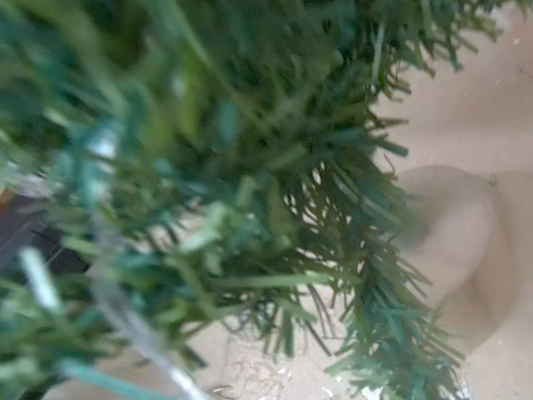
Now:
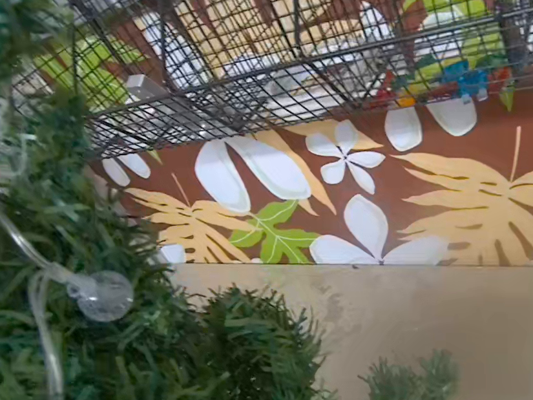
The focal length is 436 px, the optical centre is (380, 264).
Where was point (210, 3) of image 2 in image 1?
out of view
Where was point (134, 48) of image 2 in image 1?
out of view
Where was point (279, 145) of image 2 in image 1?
out of view
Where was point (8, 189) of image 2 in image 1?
out of view
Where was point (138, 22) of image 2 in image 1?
out of view
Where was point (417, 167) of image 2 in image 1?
out of view
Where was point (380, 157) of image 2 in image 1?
out of view
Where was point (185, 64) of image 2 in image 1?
out of view
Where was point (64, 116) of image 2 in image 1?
out of view
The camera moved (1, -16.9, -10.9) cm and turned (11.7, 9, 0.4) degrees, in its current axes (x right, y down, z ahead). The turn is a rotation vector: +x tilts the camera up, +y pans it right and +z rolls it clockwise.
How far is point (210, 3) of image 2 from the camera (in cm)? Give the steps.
Match in image 1: out of view, so can't triangulate
Depth ≈ 43.0 cm
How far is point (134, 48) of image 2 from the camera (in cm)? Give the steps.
Match in image 1: out of view, so can't triangulate
Depth ≈ 50.4 cm
